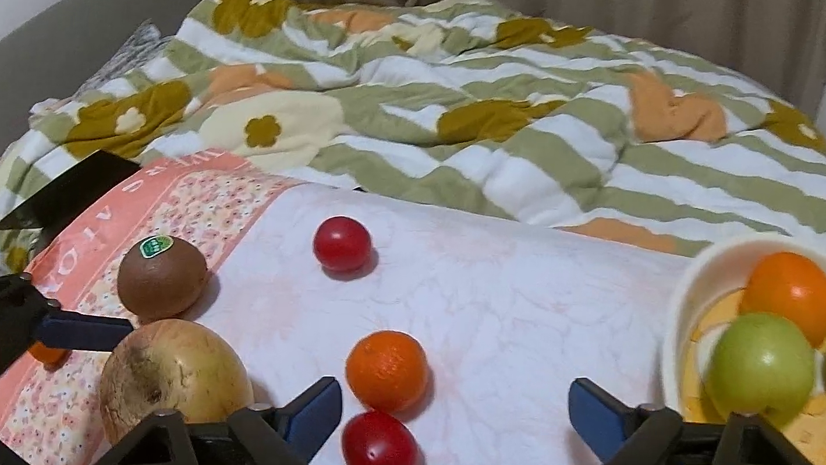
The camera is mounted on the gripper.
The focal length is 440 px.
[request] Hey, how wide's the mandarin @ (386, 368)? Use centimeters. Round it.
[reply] 3
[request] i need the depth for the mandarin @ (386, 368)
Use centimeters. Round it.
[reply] 17
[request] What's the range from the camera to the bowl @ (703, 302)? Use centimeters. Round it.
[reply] 20
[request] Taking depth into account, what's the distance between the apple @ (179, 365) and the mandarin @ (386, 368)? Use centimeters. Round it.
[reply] 8
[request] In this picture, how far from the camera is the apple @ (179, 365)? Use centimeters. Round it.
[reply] 14
